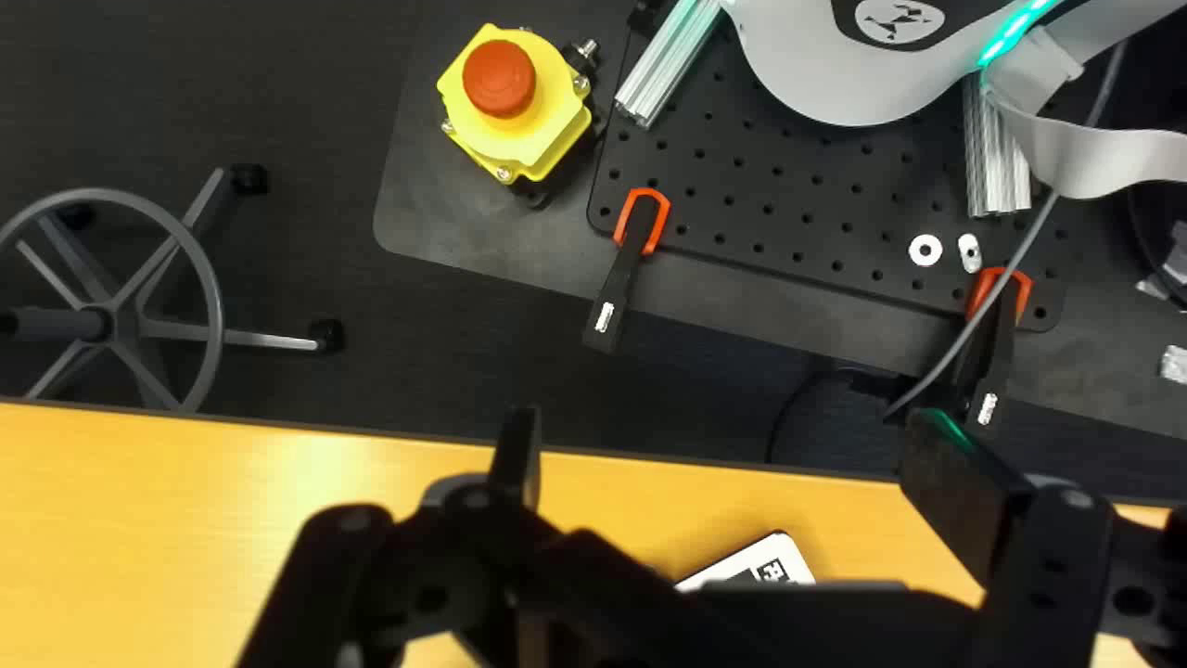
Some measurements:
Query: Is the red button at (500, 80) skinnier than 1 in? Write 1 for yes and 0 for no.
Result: 0
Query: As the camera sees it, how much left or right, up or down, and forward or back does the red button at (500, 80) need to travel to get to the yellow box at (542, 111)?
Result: 0.8 in to the right, 0.3 in down and 1.1 in forward
